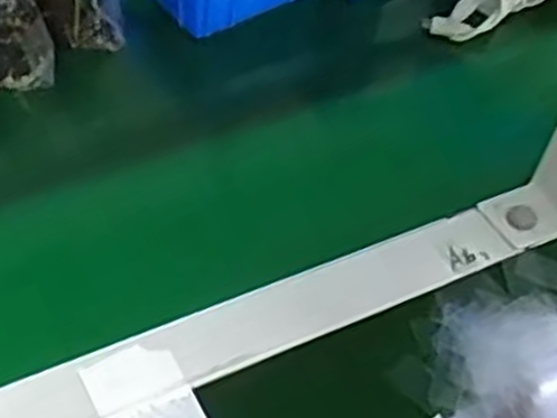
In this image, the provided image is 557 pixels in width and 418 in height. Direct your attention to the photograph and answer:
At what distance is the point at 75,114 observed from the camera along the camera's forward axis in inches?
28.28

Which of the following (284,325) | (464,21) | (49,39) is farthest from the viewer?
(464,21)

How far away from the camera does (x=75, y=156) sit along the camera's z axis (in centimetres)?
73.8

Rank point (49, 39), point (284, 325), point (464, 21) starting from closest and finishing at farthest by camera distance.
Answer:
point (284, 325)
point (49, 39)
point (464, 21)

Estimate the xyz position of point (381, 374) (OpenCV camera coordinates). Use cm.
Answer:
(5.5, 9.2, 48.7)

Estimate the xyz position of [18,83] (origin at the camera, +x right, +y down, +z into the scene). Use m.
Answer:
(-0.191, -0.093, 0.610)

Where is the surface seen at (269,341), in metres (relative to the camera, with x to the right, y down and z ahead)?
(-0.006, 0.074, 0.483)

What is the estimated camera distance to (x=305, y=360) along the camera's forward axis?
1.550 ft

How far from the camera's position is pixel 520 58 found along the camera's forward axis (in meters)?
0.733

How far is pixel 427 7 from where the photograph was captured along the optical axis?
31.29 inches

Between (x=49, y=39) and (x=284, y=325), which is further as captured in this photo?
(x=49, y=39)

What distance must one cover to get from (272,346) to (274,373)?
0.020m

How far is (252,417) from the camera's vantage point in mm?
446

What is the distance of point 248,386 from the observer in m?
0.454

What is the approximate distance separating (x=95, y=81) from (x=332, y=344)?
1.109 ft

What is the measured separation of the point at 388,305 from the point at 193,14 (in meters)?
0.283

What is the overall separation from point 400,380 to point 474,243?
117mm

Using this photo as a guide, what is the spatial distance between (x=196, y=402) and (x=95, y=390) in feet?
0.179

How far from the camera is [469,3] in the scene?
74.5 cm

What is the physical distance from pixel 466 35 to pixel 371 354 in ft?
1.069

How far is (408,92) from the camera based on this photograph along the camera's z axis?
0.878 metres
